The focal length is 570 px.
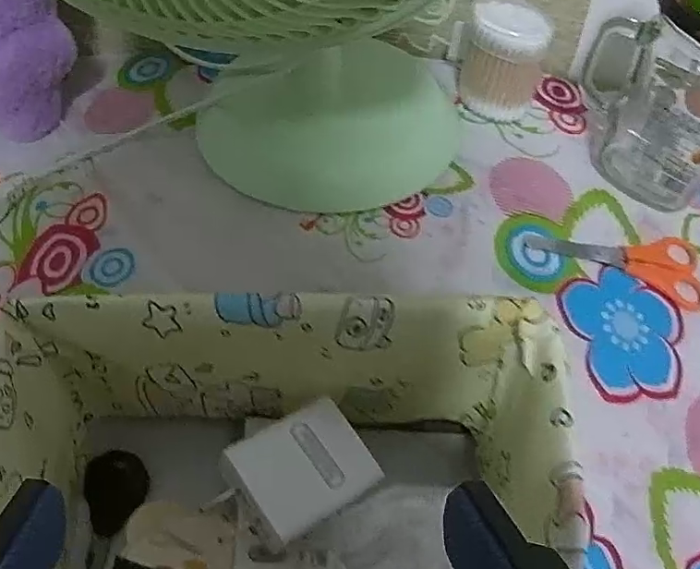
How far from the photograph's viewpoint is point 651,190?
33.9 centimetres

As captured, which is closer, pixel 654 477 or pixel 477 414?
pixel 477 414

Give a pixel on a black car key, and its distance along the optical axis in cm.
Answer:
(115, 491), 22.3 cm

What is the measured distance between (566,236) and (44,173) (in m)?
0.34

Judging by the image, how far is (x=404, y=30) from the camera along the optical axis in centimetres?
41.6

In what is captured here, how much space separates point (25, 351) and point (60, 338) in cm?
1.4

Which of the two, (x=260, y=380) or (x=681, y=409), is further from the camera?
(x=681, y=409)

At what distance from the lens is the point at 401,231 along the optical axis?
1.070ft

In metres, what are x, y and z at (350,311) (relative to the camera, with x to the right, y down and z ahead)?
(0.000, 0.009, 0.180)

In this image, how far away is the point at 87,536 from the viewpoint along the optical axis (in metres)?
0.21

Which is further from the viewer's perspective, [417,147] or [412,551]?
[417,147]

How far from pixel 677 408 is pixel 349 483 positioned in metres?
0.20

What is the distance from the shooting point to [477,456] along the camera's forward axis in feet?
0.75

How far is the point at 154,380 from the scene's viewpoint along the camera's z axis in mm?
200

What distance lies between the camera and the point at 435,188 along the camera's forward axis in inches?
13.65

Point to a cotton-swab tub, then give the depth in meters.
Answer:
[503,66], 0.352 meters

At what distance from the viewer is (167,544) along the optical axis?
20.3cm

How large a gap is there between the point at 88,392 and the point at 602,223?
1.025 feet

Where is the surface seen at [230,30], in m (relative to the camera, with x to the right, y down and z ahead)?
(-0.045, -0.104, 0.211)

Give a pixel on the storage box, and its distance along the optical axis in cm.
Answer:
[259, 344], 18.8 cm

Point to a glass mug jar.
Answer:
(674, 113)

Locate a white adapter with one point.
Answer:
(305, 454)
